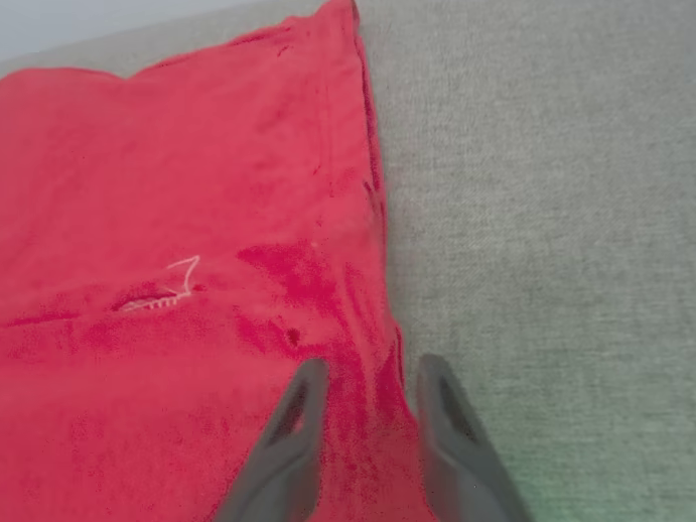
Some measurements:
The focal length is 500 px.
The photo places the red hem at (363,325) at a depth of 4.5 inches.
Looking through the camera, the spot at (530,321) is about 5.1 inches away.
The actual distance between the spot at (404,141) and the red hem at (363,325) is close to 3.5 inches.
